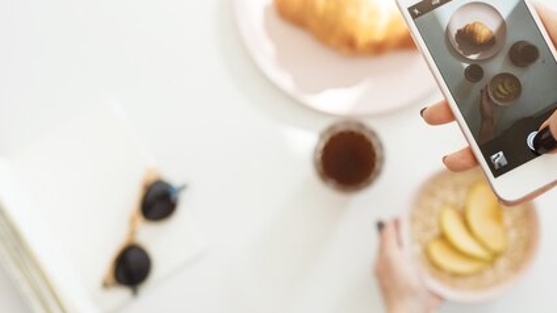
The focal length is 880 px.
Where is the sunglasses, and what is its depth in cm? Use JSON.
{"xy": [132, 250], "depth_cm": 88.3}
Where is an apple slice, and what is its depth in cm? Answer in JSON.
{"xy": [485, 217], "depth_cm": 90.2}
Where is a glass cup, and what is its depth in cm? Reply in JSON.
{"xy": [348, 155], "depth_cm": 90.3}
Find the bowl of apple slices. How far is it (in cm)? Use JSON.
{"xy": [469, 237], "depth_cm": 90.4}
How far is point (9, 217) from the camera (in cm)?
83.4
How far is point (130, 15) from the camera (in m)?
0.906
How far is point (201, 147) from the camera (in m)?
0.908
